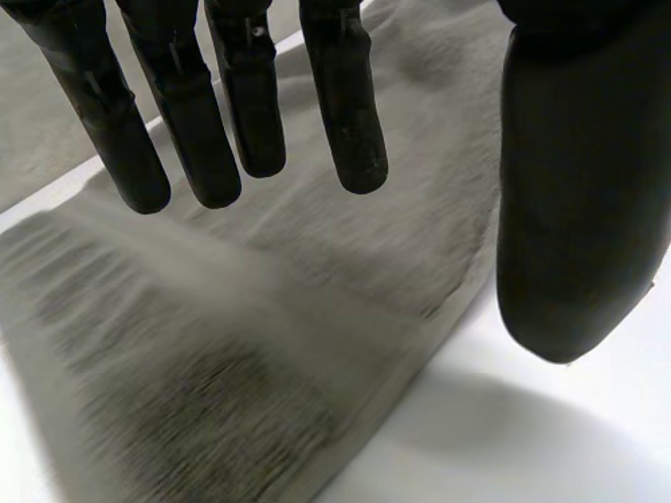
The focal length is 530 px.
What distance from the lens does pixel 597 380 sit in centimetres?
24.1

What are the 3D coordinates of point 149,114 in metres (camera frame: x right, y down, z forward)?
(-0.237, -0.175, 0.675)

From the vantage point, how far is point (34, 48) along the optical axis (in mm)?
579

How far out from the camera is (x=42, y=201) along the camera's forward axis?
570 millimetres

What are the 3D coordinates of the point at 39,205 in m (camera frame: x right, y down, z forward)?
(-0.318, -0.049, 0.563)

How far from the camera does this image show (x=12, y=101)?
0.573 metres

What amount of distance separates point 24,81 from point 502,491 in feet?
2.029

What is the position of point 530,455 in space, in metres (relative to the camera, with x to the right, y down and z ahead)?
(0.084, 0.087, 0.222)

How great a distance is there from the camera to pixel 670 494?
197mm

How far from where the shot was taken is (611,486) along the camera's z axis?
205 millimetres

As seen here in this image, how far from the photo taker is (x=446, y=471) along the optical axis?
226mm

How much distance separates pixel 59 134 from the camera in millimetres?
608

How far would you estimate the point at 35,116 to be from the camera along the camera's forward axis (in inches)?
23.20
